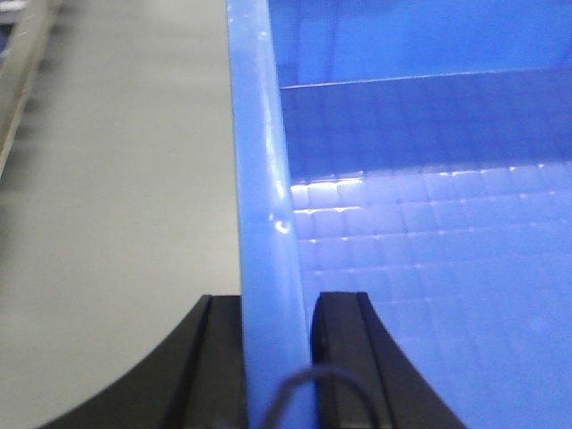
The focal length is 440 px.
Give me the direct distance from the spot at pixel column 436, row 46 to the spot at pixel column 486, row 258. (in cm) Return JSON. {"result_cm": 15.3}
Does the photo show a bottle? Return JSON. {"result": false}
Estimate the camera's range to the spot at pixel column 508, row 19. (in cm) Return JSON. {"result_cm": 30.0}
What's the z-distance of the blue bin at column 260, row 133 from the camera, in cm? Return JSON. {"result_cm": 13.1}
